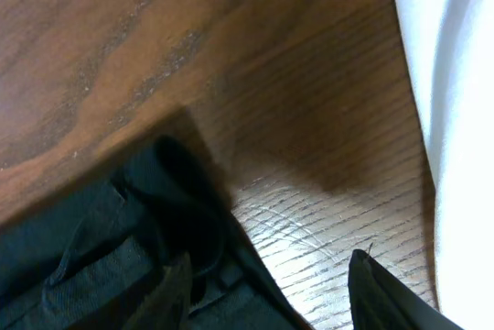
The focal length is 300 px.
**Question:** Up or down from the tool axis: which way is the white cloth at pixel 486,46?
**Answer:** Up.

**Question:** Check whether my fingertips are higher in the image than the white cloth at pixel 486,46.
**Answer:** Nope.

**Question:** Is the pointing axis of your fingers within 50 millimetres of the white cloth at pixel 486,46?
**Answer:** Nope.

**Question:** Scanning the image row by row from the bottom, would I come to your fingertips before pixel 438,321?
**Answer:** Nope.

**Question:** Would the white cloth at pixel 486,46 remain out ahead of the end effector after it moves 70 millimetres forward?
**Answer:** Nope.

